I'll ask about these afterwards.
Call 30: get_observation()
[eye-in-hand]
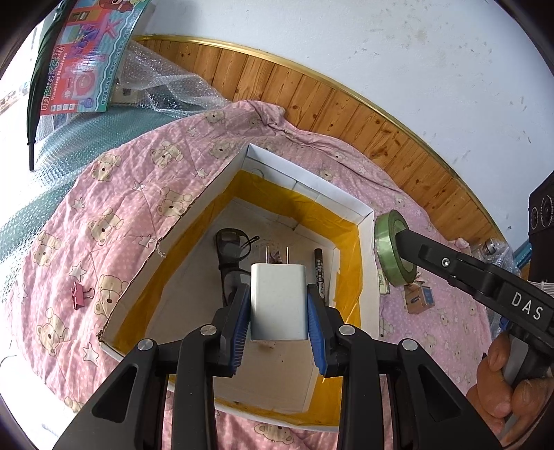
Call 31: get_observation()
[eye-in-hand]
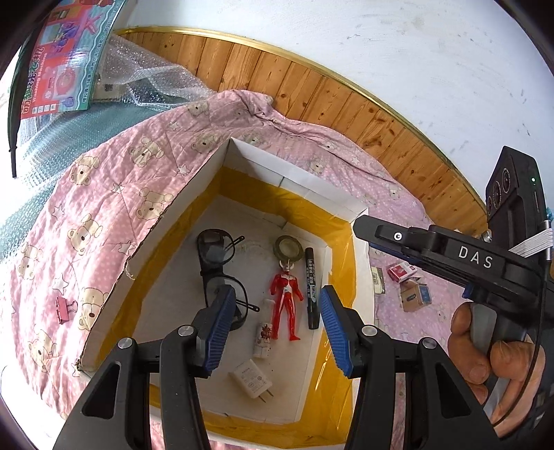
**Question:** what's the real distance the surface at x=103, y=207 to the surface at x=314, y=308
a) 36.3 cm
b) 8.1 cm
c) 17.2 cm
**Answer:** a) 36.3 cm

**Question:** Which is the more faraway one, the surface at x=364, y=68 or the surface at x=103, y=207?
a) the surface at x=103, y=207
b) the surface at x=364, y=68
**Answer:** b) the surface at x=364, y=68

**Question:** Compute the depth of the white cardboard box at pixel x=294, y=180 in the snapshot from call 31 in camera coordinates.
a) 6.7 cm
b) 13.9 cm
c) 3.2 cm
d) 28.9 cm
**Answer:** d) 28.9 cm

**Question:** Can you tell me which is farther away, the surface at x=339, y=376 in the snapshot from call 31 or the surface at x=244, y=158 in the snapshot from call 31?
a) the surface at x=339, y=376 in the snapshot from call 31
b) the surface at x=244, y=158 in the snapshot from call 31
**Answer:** b) the surface at x=244, y=158 in the snapshot from call 31

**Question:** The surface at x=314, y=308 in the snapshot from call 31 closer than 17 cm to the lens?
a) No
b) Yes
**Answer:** a) No

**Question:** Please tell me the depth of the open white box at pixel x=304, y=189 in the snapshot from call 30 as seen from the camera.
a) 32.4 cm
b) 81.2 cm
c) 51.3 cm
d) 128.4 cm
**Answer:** a) 32.4 cm

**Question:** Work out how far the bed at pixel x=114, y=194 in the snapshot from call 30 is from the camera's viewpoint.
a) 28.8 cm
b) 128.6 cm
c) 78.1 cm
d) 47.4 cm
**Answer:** a) 28.8 cm

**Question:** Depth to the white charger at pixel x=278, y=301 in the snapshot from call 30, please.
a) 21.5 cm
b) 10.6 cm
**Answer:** b) 10.6 cm

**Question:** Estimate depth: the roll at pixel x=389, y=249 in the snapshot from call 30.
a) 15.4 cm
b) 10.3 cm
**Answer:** b) 10.3 cm

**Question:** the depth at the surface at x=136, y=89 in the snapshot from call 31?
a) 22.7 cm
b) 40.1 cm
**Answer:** b) 40.1 cm

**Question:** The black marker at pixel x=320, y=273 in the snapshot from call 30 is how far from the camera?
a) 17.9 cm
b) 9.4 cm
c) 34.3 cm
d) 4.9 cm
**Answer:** c) 34.3 cm

